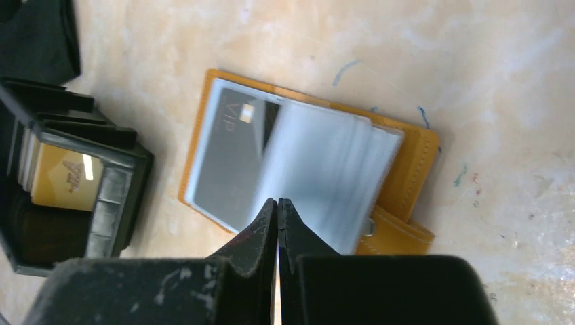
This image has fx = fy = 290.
Out of the box near column 116, row 196 and the grey VIP credit card near column 231, row 149, the one further from the camera is the box.
From the viewpoint of this photo, the orange card holder near column 414, row 154 is fourteen centimetres away.
In this photo, of the surface at column 393, row 28 and the surface at column 264, row 211, the more distant one is the surface at column 393, row 28.
The distance separating the surface at column 209, row 218 and the surface at column 460, row 51 is roughly eighteen centimetres.
The range from the camera to the surface at column 183, row 43 is twenty-four centimetres.
Straight-line distance, the orange card holder near column 414, row 154 to the surface at column 393, row 28: seven centimetres.
